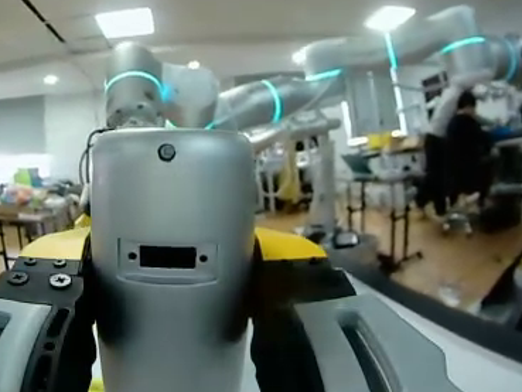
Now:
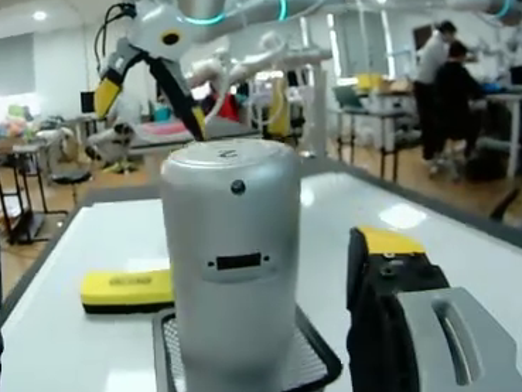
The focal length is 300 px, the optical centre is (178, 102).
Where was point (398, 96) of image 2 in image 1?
[409, 153]
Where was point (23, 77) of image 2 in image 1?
[34, 137]
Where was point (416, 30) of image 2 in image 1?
[425, 81]
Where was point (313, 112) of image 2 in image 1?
[322, 182]
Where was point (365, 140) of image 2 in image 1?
[376, 201]
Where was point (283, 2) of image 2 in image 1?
[278, 102]
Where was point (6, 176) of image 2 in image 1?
[12, 236]
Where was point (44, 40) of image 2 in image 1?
[55, 102]
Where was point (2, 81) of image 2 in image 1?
[12, 139]
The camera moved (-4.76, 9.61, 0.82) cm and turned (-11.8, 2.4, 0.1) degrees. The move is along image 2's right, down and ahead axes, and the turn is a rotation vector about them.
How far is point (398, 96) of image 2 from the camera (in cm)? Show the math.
Same point in image 1: (409, 153)
Lens distortion: too large to triangulate
Estimated depth ≈ 343.8 cm
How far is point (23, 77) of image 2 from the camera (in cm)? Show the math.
Same point in image 1: (34, 137)
Lens distortion: too large to triangulate
Estimated depth ≈ 460.5 cm
